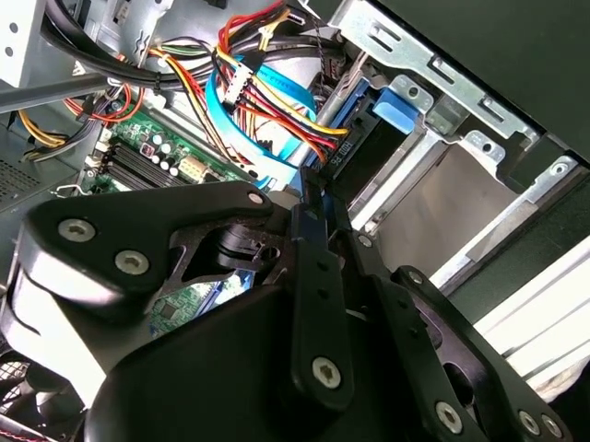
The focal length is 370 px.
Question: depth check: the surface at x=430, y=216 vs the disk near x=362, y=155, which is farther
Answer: the surface at x=430, y=216

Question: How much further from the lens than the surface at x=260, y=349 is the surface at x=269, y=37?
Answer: 12.7 centimeters

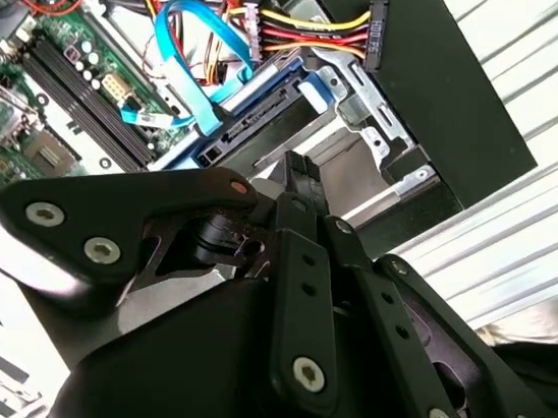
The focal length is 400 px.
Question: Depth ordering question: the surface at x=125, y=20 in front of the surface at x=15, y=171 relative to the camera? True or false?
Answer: true

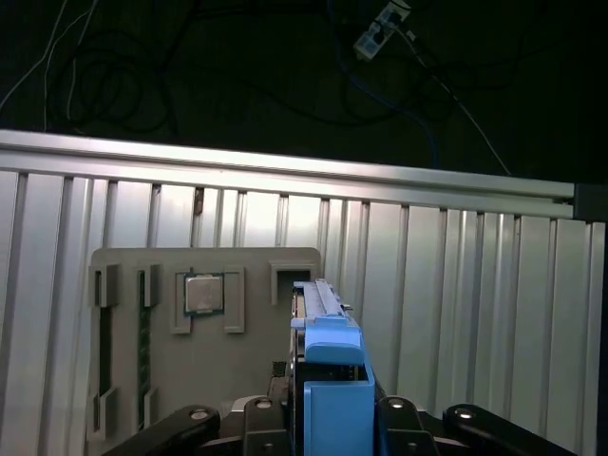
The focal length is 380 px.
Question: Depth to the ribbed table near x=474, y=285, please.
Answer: 36.8 centimeters

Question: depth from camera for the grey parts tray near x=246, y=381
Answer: 33.9 centimeters

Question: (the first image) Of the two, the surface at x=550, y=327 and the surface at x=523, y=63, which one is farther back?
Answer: the surface at x=550, y=327

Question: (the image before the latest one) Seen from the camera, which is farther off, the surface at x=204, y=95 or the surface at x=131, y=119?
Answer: the surface at x=131, y=119

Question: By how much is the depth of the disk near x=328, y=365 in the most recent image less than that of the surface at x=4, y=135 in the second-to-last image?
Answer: 23.5 centimeters

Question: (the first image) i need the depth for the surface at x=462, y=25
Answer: 10.9 centimeters

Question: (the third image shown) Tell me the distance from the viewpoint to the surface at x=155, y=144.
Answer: 34.6 centimeters

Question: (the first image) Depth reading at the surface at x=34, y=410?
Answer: 29.9 centimeters

